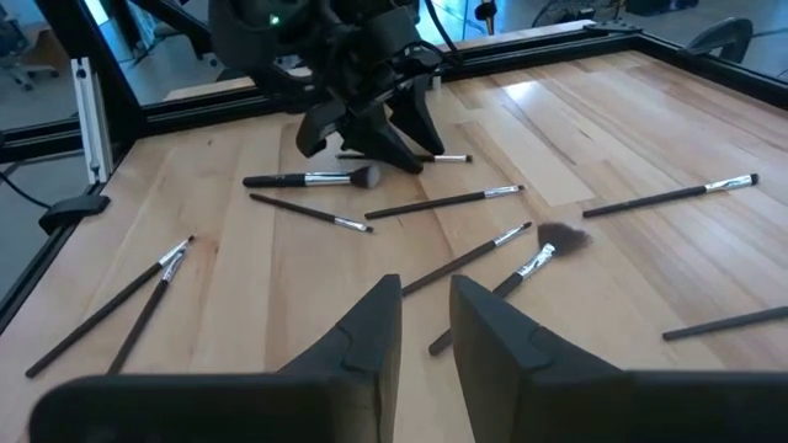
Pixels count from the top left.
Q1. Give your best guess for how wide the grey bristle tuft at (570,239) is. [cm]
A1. 3.7cm.

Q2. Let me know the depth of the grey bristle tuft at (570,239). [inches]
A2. 11.7in.

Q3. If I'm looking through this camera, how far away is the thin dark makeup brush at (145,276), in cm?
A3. 31.2cm.

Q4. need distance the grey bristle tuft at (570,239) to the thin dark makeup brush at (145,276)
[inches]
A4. 12.9in.

